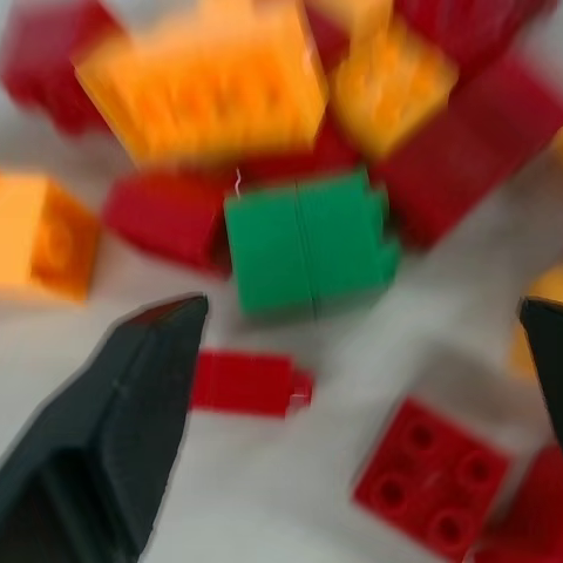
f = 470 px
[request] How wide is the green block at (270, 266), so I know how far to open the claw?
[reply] 1.9 centimeters
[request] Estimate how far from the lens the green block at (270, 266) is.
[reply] 12.0 centimeters
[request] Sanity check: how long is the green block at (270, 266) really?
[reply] 3.1 centimeters
